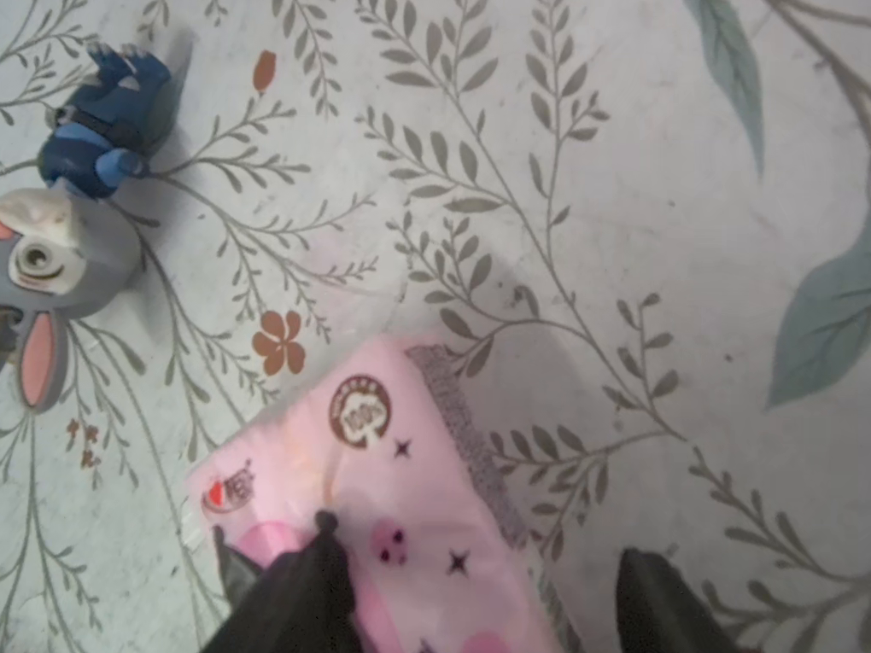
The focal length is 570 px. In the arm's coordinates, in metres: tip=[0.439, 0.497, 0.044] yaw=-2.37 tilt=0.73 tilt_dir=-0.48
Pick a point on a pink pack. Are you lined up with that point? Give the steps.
Pink pack: at (418, 462)
Where the gripper would land if lowered vertically: (471, 589)
Offset right in the image ≈ -0.005 m
Offset up in the image ≈ 0.020 m
Image right, in the arm's axes = (cos(yaw), sin(yaw)) = (cos(-2.37), sin(-2.37)) = (-0.717, -0.697)
Image up, in the arm's axes = (-sin(yaw), cos(yaw)) = (0.697, -0.717)
Move = offset right × image right + offset up × image up = -0.005 × (-0.717, -0.697) + 0.020 × (0.697, -0.717) = (0.018, -0.011) m
Goal = tip + move = (0.439, 0.497) + (0.018, -0.011) = (0.457, 0.486) m
Distance to move = √(0.018² + (-0.011)²) = 0.021 m
Lined up (within 0.02 m)? 0.021 ≥ 0.02, so no
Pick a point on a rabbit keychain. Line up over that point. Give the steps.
Rabbit keychain: at (47, 240)
Where the gripper would land if lowered vertically: (471, 589)
Offset right in the image ≈ -0.091 m
Offset up in the image ≈ 0.060 m
Image right, in the arm's axes = (cos(yaw), sin(yaw)) = (cos(-2.37), sin(-2.37)) = (-0.717, -0.697)
Image up, in the arm's axes = (-sin(yaw), cos(yaw)) = (0.697, -0.717)
Move = offset right × image right + offset up × image up = -0.091 × (-0.717, -0.697) + 0.060 × (0.697, -0.717) = (0.107, 0.020) m
Goal = tip + move = (0.439, 0.497) + (0.107, 0.020) = (0.546, 0.517) m
Distance to move = √(0.107² + 0.020²) = 0.109 m
Lined up before the move (within 0.02 m)? 0.109 ≥ 0.02, so no
